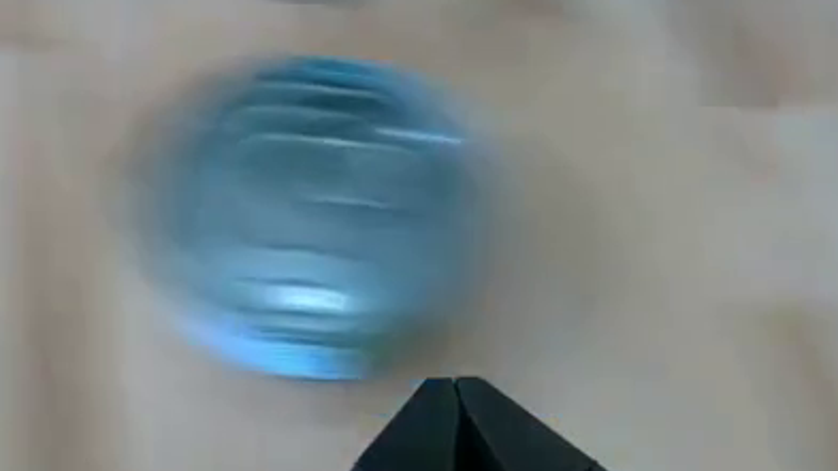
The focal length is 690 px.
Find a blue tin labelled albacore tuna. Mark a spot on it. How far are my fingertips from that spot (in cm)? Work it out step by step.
Where the fingertips would meet: at (460, 412), depth ≈ 11.0 cm
Blue tin labelled albacore tuna: at (310, 199), depth ≈ 21.0 cm
Ahead = object depth - fingertip depth = 21.0 - 11.0 = 10.0 cm
Right of the fingertips ≈ -3.6 cm
Down from the fingertips ≈ -4.7 cm
Total distance = √(ahead² + right² + down²) = √(10.0² + (-3.6)² + (-4.7)²) = 11.6 cm
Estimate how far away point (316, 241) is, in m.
0.20
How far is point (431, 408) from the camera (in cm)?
9.3
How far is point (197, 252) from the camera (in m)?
0.20
